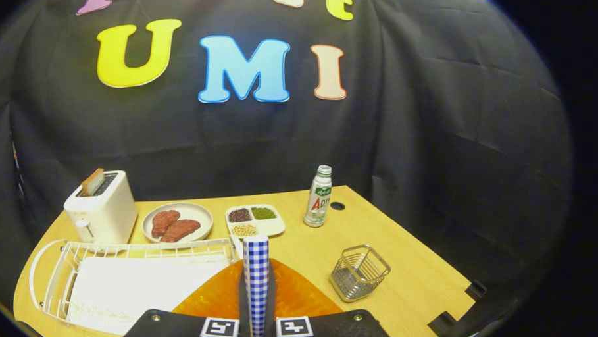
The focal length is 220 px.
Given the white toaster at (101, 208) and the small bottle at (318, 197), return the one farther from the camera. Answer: The small bottle
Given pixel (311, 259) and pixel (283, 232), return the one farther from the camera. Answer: Pixel (283, 232)
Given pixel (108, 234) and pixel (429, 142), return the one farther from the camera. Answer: Pixel (429, 142)
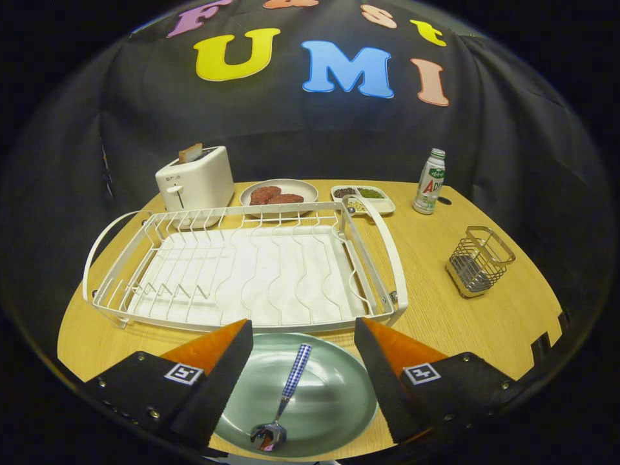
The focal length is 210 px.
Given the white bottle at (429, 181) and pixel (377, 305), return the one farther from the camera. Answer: The white bottle at (429, 181)
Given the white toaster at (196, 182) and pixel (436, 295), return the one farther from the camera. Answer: The white toaster at (196, 182)
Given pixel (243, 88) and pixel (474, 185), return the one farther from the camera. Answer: Pixel (474, 185)
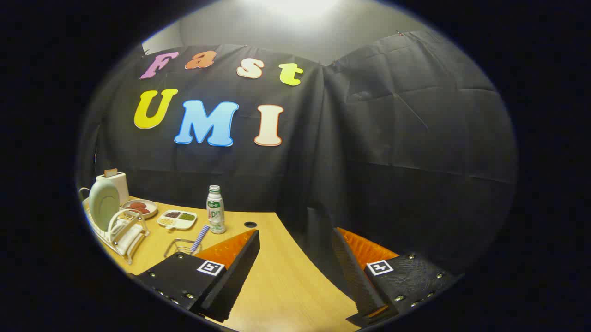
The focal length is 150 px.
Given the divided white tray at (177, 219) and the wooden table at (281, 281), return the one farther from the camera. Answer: The divided white tray
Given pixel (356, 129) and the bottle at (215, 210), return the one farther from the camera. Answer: Pixel (356, 129)
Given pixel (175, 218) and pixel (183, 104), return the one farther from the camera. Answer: Pixel (183, 104)
